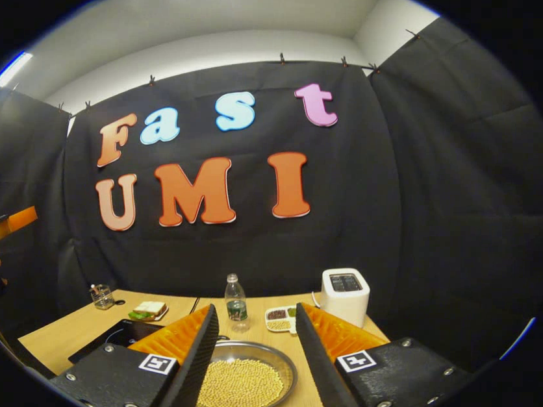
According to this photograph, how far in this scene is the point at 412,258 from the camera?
2.642 ft

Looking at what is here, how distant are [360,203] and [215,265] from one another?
71.3 cm

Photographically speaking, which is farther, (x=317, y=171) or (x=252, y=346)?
(x=317, y=171)

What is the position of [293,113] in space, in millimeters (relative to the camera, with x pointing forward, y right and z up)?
(869, 110, 466)

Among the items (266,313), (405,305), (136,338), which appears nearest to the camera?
(136,338)

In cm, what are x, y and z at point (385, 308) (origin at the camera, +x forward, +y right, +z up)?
(88.3, 64.7, -63.2)

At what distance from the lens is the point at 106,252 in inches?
31.84

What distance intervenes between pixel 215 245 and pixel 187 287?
279 millimetres

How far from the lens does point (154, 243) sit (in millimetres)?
822

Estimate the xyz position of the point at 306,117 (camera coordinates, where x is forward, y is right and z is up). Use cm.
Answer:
(87.1, 16.5, 44.5)

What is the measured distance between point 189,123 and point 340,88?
2.579 ft

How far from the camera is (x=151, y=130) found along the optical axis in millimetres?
835

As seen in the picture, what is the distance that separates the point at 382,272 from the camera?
86.9 centimetres

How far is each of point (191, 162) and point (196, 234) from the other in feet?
1.158

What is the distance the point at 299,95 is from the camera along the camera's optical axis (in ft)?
2.874

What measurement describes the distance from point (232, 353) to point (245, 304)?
0.186m

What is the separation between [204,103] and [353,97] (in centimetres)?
74.0

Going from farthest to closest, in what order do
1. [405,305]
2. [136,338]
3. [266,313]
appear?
[405,305] > [266,313] > [136,338]

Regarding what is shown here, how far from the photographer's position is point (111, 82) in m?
1.136

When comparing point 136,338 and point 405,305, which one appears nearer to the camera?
point 136,338

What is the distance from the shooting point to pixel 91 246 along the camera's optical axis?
80.2 cm

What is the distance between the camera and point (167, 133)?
0.838 meters

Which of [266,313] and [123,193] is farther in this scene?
[123,193]
